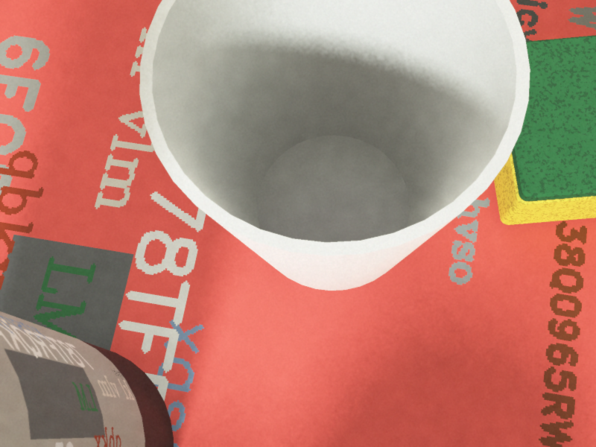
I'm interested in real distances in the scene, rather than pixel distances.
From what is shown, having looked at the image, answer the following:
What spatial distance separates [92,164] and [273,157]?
74 mm

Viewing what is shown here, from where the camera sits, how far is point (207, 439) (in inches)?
9.89

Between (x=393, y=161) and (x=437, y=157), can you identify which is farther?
(x=393, y=161)

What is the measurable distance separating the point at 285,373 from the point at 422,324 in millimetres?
53

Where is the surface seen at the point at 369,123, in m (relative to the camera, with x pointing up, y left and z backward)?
(0.037, -0.026, -0.262)

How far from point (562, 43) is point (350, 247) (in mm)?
143

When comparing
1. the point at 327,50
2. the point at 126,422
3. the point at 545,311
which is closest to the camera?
the point at 126,422

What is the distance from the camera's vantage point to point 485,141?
0.584 feet

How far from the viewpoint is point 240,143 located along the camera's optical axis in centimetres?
24.1

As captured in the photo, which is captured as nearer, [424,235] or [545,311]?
[424,235]

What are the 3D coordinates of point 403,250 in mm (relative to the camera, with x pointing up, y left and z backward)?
(-7, -26, -175)

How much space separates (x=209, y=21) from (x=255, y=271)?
4.18 inches

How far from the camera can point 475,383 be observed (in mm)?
252

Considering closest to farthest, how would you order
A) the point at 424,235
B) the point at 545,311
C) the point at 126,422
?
the point at 424,235 → the point at 126,422 → the point at 545,311

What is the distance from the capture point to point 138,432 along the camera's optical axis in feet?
0.684

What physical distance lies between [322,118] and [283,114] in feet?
0.061

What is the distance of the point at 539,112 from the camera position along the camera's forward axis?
0.242 m

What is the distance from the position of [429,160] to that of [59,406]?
0.466ft

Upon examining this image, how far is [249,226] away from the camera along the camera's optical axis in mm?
156

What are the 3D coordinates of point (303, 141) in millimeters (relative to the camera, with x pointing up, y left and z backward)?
(32, -2, -277)

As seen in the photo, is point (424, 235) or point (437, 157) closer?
point (424, 235)

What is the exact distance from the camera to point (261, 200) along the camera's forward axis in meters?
0.271

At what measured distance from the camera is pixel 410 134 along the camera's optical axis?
0.247m
